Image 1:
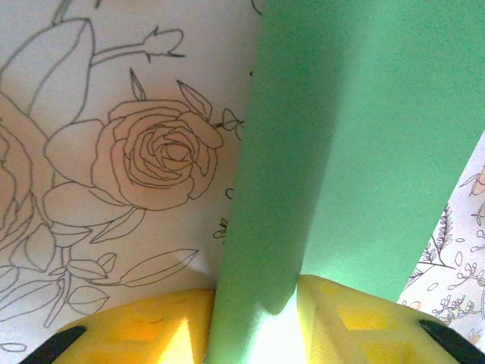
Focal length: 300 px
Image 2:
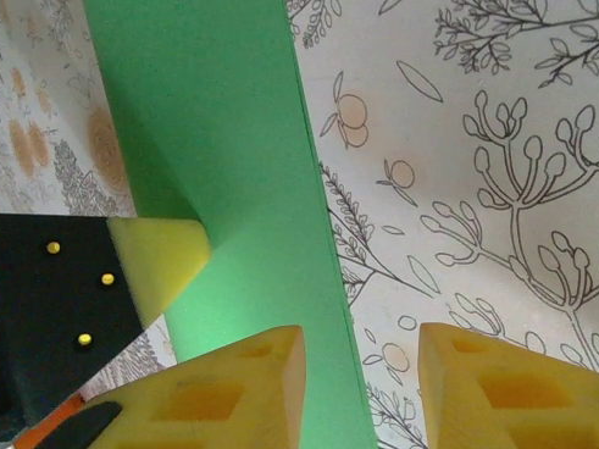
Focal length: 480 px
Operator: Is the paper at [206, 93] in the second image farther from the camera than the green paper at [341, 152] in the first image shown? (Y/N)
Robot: Y
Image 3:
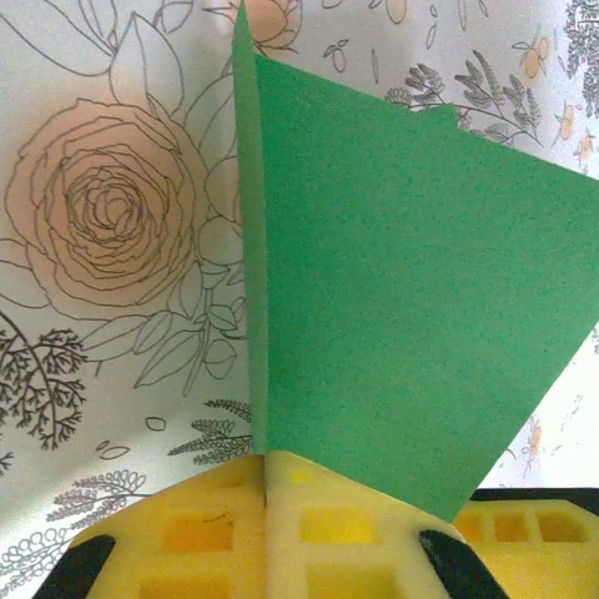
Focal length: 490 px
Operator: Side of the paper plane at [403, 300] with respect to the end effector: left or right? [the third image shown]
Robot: right
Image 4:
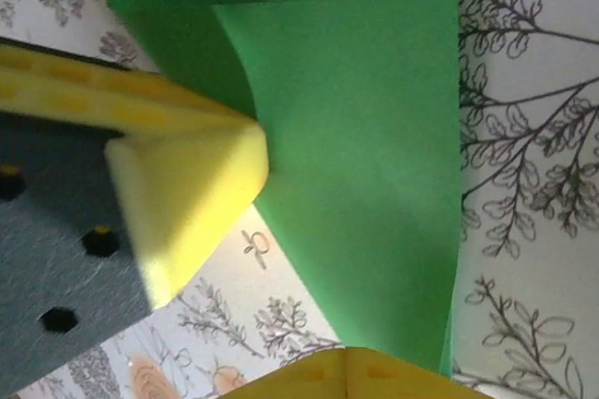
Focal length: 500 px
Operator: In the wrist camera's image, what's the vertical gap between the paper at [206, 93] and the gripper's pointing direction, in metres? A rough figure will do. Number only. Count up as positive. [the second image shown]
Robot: 0.03
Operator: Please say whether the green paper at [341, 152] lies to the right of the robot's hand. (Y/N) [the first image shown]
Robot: Y
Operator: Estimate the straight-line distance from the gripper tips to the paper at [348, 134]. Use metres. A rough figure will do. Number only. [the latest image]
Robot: 0.05
